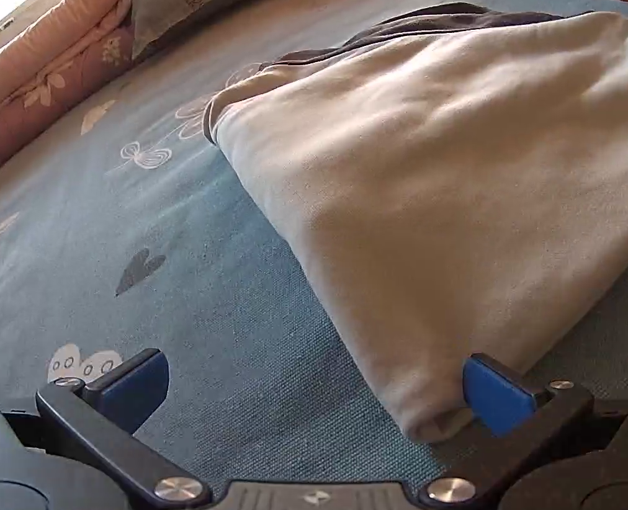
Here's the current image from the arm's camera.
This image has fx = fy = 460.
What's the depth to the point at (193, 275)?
Somewhere near 10.2 in.
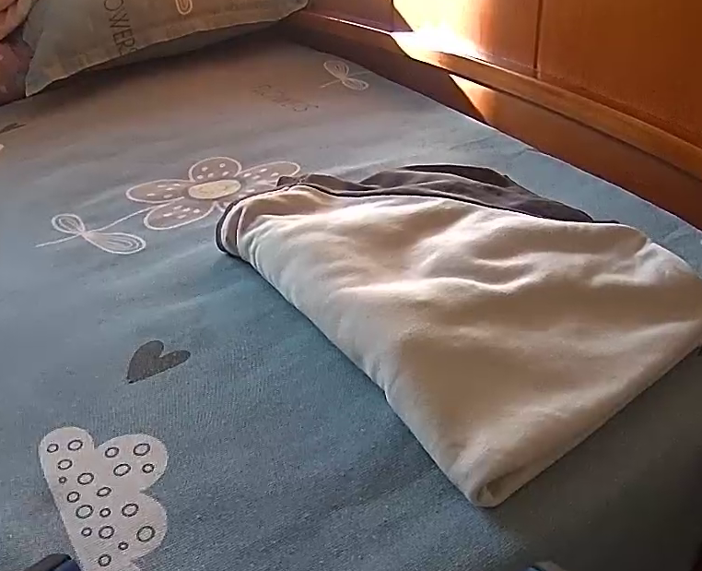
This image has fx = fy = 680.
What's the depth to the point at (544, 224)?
Somewhere near 17.5 in.
